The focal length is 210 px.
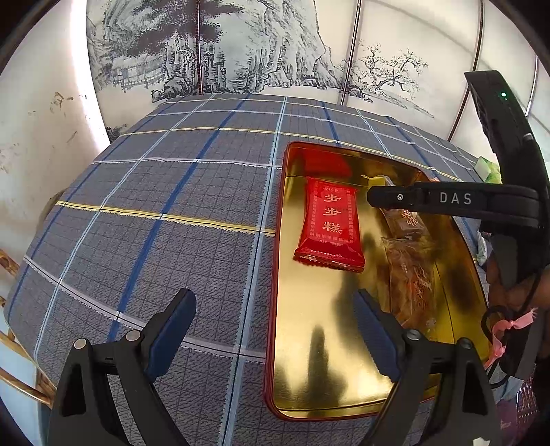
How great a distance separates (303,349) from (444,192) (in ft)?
0.437

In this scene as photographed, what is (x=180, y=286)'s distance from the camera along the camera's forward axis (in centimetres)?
15.4

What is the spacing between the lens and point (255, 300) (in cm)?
15.3

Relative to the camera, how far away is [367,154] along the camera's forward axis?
0.211 meters

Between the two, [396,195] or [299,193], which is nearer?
[396,195]

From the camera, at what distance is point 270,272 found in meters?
0.169

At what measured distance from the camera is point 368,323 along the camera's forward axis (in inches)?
3.34

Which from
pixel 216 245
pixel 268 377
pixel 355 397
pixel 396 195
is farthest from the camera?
pixel 216 245

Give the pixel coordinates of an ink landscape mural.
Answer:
(240, 48)

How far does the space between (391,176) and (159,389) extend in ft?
1.039

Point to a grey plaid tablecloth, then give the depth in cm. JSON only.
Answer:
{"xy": [165, 206], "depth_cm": 20.8}

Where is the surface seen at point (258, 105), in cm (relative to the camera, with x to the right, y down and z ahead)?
(-3.6, -30.5, 43.8)

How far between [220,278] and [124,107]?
0.878m

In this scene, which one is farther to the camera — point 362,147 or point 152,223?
point 362,147

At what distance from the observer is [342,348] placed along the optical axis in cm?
13.2

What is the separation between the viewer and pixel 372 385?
0.367 feet

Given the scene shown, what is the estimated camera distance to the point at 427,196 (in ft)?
0.318

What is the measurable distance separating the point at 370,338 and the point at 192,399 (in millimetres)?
119

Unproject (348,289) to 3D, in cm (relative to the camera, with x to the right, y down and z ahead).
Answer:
(6.1, 4.6, 16.2)
